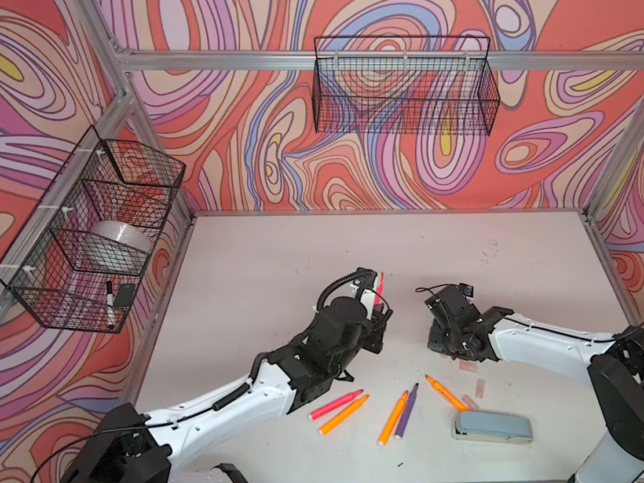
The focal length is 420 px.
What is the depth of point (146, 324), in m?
1.045
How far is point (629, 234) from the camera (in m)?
1.119
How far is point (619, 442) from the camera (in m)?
0.505
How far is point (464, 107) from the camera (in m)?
1.046
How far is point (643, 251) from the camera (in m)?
1.064
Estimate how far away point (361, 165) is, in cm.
117.2
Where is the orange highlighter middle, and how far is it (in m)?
(387, 432), 0.835 m
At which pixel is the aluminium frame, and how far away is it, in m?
(135, 103), 0.969 m
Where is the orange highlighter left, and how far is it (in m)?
(344, 414), 0.858 m
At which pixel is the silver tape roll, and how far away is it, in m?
(120, 245), 0.712 m
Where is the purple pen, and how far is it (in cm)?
(403, 420), 84.9 cm
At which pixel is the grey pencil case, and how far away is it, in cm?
(480, 425), 79.5 cm
